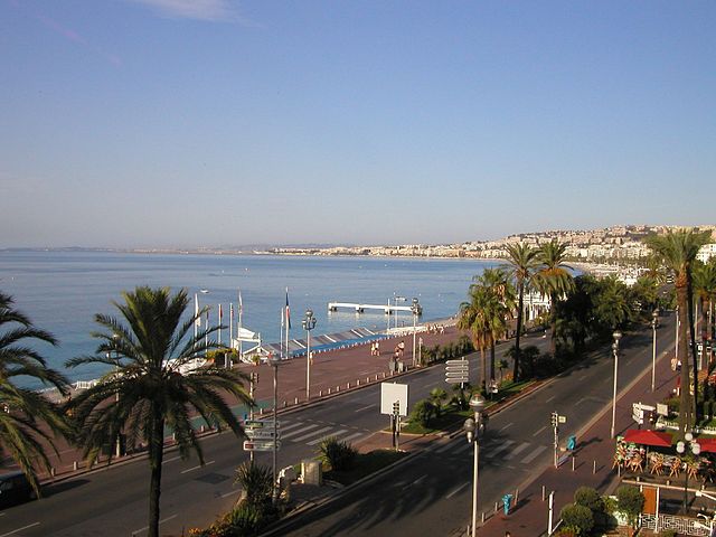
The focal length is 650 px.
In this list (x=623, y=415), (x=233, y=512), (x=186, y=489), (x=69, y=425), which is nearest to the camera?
(x=69, y=425)

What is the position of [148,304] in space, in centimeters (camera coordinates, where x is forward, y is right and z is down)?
(1617, -524, 91)

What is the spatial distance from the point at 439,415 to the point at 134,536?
17.0 meters

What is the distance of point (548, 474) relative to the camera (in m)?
23.5

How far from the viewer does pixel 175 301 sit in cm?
1659

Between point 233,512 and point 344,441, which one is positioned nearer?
point 233,512

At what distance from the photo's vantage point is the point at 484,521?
18859 millimetres

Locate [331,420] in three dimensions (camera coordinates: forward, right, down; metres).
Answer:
(31.98, -1.30, 7.49)

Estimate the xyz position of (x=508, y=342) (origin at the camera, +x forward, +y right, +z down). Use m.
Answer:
(61.22, 14.24, 7.04)

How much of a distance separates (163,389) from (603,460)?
17.9m

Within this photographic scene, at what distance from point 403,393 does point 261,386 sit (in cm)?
1564

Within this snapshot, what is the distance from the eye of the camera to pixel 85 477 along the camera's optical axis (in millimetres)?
22859

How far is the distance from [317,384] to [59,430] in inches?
1103

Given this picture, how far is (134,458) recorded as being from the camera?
2538 cm

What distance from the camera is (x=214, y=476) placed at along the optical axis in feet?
75.1

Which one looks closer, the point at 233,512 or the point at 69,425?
the point at 69,425

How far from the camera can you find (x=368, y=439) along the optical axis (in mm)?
28422

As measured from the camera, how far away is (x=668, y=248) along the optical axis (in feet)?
96.7

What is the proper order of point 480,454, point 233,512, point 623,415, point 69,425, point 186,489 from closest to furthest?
point 69,425 → point 233,512 → point 186,489 → point 480,454 → point 623,415

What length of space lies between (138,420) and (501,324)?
24.7 meters

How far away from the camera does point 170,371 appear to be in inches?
646

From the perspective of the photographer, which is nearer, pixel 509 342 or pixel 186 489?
pixel 186 489

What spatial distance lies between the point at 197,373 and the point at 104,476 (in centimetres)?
889
